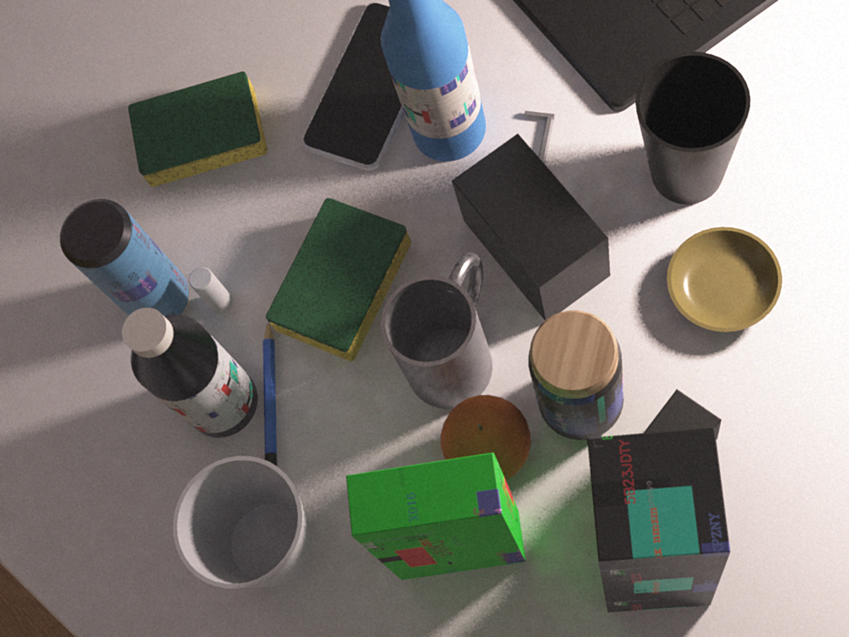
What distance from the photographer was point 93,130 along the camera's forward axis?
1.10 meters

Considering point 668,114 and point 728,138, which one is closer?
point 728,138

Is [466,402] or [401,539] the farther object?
[466,402]

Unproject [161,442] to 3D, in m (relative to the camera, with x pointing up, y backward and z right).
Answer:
(-0.095, -1.001, -0.201)

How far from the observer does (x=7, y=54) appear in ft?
3.76

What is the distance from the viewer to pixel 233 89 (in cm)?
106.4

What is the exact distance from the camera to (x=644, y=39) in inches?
40.95

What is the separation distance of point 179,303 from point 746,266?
434 millimetres

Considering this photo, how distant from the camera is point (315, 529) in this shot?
3.149 feet

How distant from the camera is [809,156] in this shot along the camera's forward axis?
3.276 ft

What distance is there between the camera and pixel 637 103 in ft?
2.99

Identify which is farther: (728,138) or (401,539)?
(728,138)

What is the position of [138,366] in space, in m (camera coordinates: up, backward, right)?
(-0.032, -0.877, -0.192)

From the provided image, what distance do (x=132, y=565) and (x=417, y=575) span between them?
21.7cm

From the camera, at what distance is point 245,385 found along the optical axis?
3.183 feet

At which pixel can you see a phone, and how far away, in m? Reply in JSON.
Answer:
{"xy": [358, 100], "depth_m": 1.066}

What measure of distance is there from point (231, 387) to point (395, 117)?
0.27 m

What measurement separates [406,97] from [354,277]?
0.14m

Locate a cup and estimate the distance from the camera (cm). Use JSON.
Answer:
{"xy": [691, 118], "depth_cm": 98.6}
